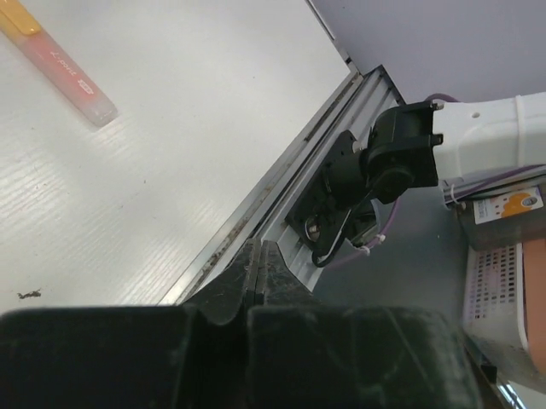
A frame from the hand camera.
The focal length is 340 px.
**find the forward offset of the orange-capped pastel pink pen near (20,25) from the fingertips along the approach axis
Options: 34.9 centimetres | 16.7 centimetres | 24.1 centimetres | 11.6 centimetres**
16.7 centimetres

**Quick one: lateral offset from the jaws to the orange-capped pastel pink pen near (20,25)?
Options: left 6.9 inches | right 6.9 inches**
left 6.9 inches

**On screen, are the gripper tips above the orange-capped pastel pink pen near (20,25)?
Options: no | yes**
no

